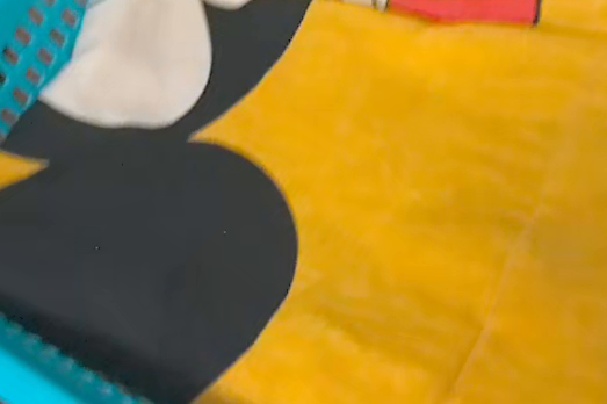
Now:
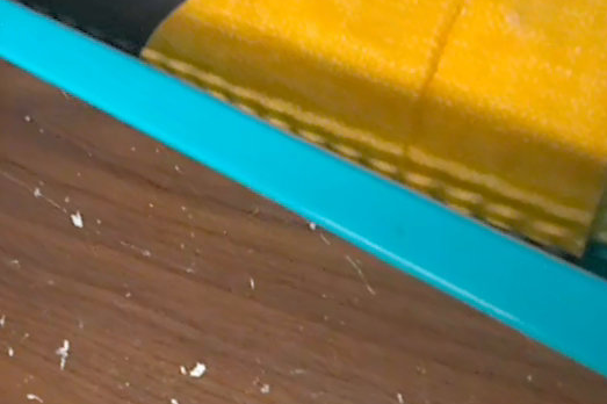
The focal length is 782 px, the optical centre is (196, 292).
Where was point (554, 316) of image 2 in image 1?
out of view
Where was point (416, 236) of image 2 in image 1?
out of view
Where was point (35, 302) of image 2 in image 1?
out of view
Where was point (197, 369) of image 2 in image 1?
out of view
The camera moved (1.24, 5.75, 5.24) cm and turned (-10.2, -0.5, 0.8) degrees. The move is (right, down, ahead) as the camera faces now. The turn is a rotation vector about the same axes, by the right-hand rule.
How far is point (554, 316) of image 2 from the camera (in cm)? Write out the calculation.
Same point in image 1: out of view, so can't triangulate
Depth ≈ 13.7 cm
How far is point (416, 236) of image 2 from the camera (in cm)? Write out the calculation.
Same point in image 1: out of view, so can't triangulate
Depth ≈ 15.0 cm
